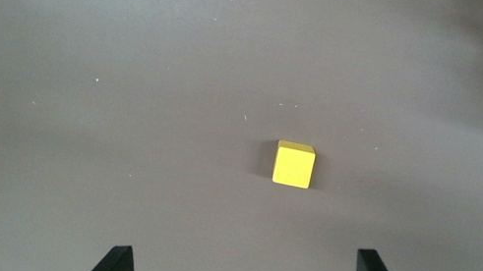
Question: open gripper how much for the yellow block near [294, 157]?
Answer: About 5.0 cm.

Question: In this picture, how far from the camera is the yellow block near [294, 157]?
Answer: About 50.8 cm.

